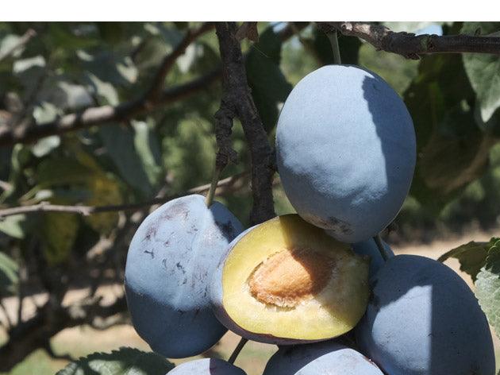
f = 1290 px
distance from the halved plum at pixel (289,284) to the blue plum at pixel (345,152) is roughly 4.4 centimeters
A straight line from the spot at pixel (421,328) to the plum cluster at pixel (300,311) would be 3.6 centimeters long.
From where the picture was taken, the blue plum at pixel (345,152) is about 37.1 centimeters away.
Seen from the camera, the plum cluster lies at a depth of 38.4 centimeters.
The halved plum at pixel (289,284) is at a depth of 38.6 centimeters.
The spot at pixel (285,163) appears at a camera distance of 37.6 centimeters.
